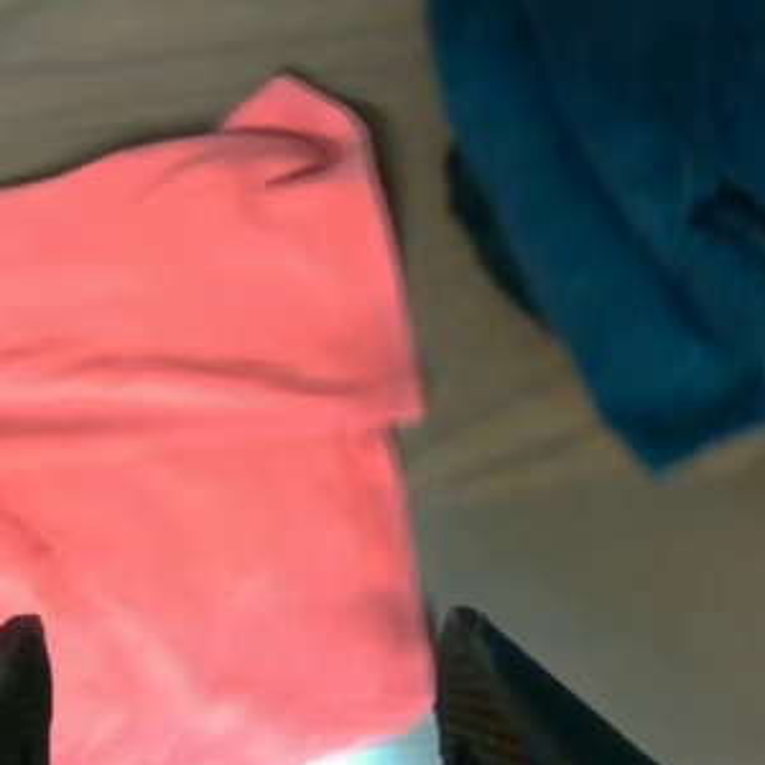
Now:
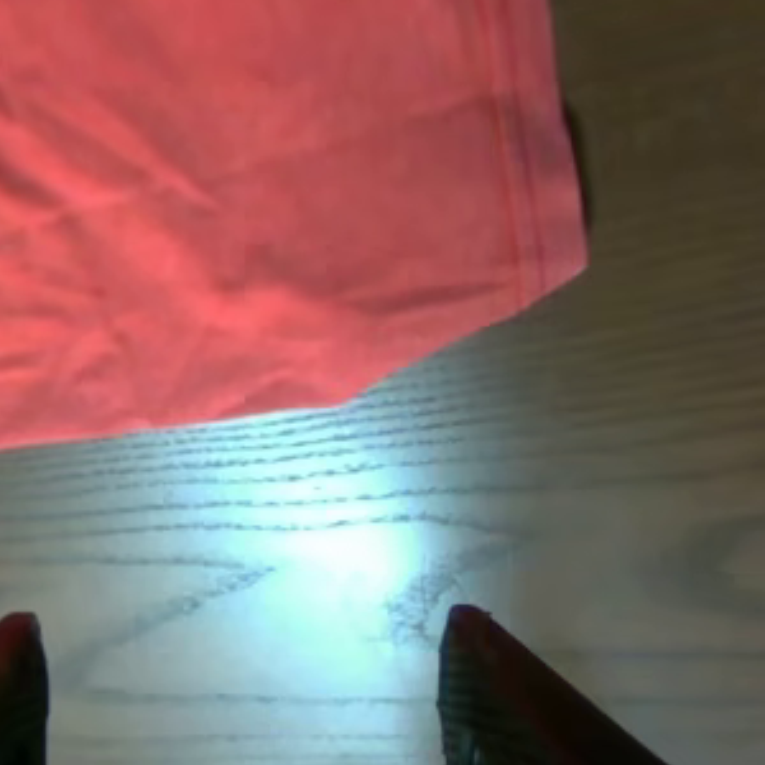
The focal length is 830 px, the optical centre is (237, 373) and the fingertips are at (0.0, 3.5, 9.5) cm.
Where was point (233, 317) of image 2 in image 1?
[209, 715]
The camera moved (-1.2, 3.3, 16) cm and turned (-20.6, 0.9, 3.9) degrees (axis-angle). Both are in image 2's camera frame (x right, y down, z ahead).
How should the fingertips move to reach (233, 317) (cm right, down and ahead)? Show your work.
In image 1: (209, 715)
Lens distortion: small
With the camera's turn undone = (209, 715) rotated by (20.6, -0.9, -3.9) degrees = (210, 401)
Disparity in y = 401 − 317 = 84 px
Pixels from centre = 401 − 373 = 28 px
Depth = (focal length × move down − pixels from centre × move ahead) ÷ disparity = (830 × 3.3 − 28 × 16) ÷ 84 = (2739 − 448) ÷ 84 = 2291 ÷ 84 = 27.3 cm
Right of the camera = (x − centre x) × depth ÷ focal length = (233 − 237) × 27.3 ÷ 830 = -0.1 cm
Down from the camera = (y − centre y) × depth ÷ focal length = (317 − 373) × 27.3 ÷ 830 = -1.8 cm
Offset = (right, down, depth) − fingertips = (-0.1, -1.8, 27.3) − (0.0, 3.5, 9.5) = (-0.1, -5.3, 17.8) cm
Would the fingertips close on that exact spot? no
